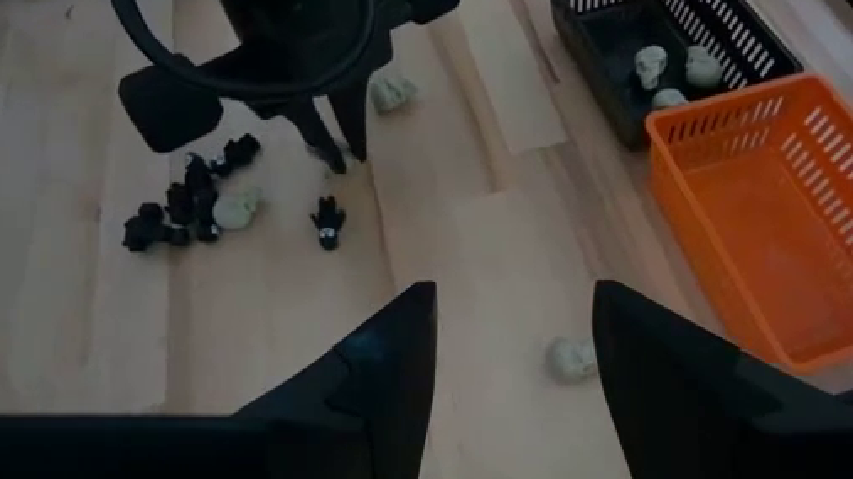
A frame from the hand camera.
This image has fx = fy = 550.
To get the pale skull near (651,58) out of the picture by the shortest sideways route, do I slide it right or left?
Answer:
right
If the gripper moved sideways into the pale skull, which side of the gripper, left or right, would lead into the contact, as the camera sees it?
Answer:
right
